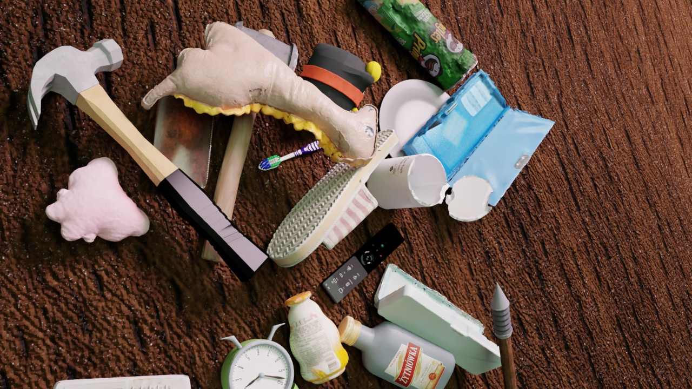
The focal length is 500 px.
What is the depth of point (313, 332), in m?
0.591
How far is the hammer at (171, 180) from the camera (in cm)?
56.7
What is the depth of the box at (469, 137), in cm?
81.5
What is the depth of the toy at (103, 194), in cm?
55.1
